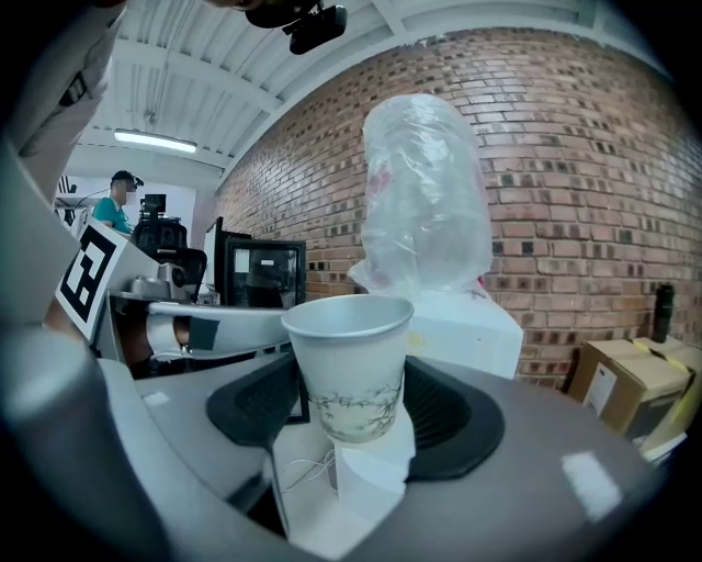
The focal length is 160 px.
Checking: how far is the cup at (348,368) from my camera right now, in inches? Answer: Approx. 2.5 inches.
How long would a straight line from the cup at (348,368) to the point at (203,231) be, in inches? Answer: Approx. 158.2 inches.
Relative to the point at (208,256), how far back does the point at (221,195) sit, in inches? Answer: Approx. 49.0 inches.
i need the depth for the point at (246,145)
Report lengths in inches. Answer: Approx. 63.3 inches.
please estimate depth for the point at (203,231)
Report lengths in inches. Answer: Approx. 102.2 inches.
